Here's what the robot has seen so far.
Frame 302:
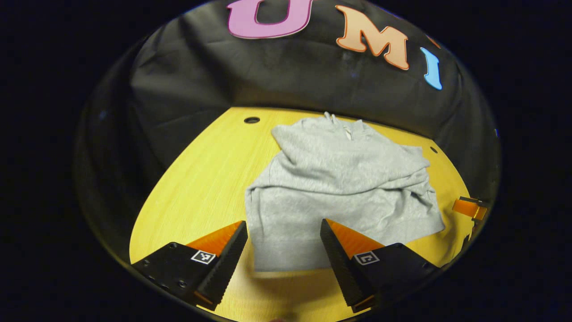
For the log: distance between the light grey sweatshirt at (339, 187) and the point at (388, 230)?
Best guess: 12.9 cm.

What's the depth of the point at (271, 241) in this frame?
It's roughly 16.9 cm from the lens.

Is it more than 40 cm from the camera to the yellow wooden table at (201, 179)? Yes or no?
No

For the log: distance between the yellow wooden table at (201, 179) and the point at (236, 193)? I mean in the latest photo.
approx 8.3 cm

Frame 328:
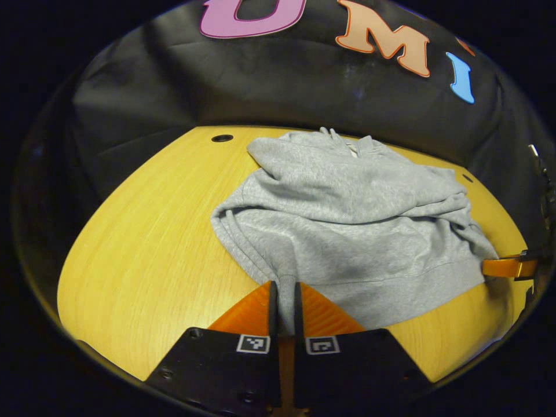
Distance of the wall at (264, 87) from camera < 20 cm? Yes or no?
No

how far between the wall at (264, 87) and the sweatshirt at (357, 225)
Estimated: 44.4 cm.

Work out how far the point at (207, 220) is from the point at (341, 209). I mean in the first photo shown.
Just about 21.4 cm.

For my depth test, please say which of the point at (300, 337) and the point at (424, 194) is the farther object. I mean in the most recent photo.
It would be the point at (424, 194).

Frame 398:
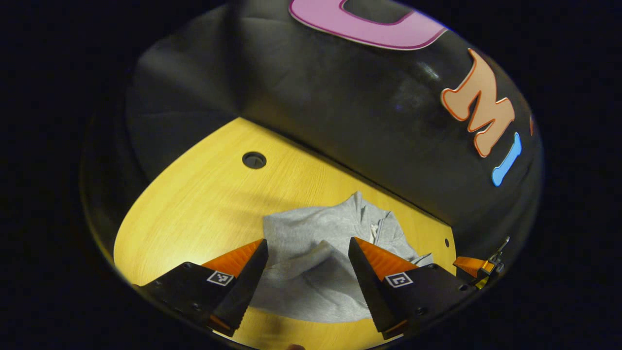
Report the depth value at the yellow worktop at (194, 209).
I'd estimate 18.8 cm.

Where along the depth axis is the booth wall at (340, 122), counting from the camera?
That's 26.8 cm.

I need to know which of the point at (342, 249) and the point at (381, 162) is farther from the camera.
The point at (381, 162) is the farther one.

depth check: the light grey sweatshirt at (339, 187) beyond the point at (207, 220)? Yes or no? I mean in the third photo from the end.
Yes

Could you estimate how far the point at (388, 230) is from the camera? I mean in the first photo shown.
Looks like 17.0 cm.

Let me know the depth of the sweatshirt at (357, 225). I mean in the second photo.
The depth is 19.6 cm.

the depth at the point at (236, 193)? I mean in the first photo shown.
Its depth is about 22.9 cm.

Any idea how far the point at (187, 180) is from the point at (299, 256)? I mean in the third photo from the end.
Somewhere around 25.4 cm.

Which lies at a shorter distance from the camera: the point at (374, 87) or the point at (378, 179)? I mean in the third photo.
That's the point at (374, 87).

